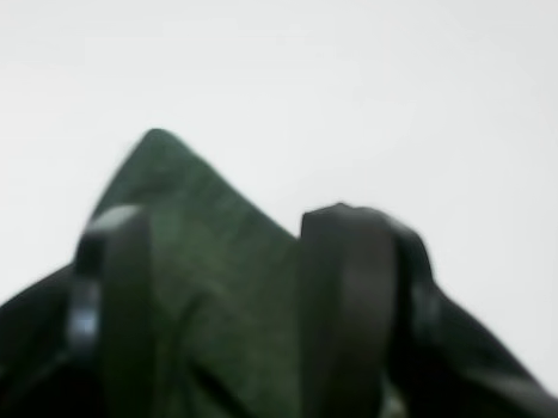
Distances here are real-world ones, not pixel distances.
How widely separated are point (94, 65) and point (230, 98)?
39 mm

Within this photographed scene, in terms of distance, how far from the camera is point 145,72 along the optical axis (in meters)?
0.189

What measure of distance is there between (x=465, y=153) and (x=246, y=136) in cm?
7.5

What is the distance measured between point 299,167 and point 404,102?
0.046 m

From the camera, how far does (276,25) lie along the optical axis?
0.210 meters

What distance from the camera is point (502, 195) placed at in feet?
0.719

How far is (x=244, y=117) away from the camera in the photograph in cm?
19.5

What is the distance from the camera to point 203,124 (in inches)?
7.46

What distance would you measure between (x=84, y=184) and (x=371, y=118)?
0.091 m

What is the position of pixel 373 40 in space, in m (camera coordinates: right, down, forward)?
(0.030, -0.054, 0.221)

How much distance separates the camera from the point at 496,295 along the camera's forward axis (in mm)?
205

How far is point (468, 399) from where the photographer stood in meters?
0.077

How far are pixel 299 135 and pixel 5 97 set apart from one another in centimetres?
8.3

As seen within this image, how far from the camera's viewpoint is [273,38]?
208 millimetres

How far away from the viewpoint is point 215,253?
0.171 m

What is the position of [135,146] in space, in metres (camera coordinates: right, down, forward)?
(-0.039, -0.016, 0.178)

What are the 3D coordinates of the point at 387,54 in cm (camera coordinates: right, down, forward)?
(3.5, -4.9, 22.1)

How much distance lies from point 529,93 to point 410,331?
178mm
